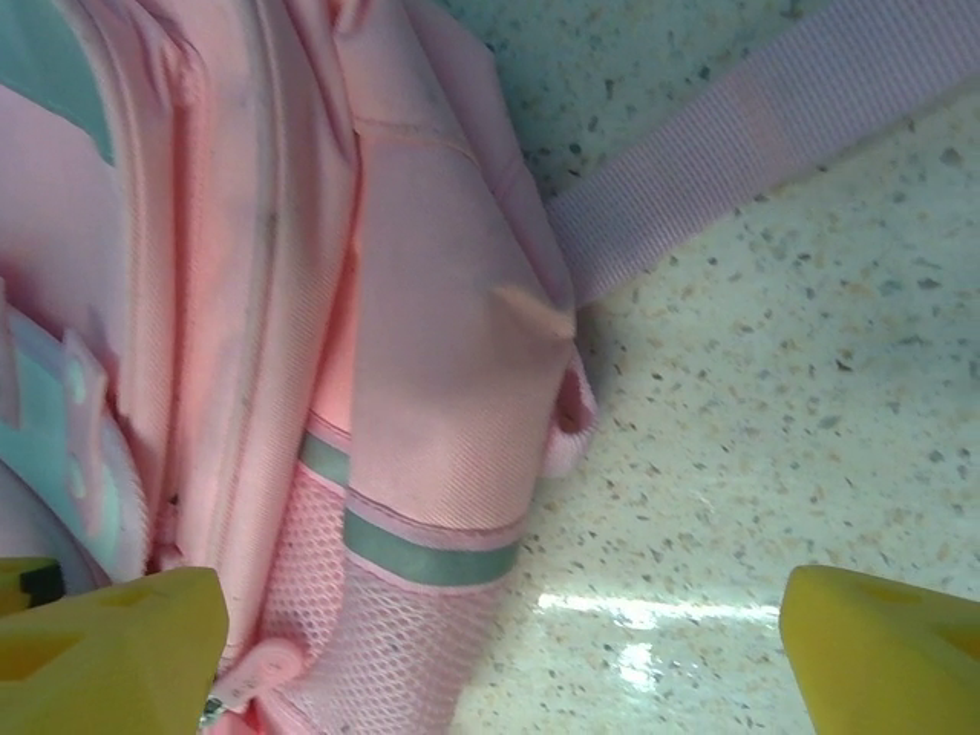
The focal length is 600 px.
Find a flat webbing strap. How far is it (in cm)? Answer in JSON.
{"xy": [766, 130], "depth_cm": 12.9}
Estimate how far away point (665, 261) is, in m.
0.144
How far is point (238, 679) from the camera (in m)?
0.164
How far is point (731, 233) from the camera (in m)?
0.136
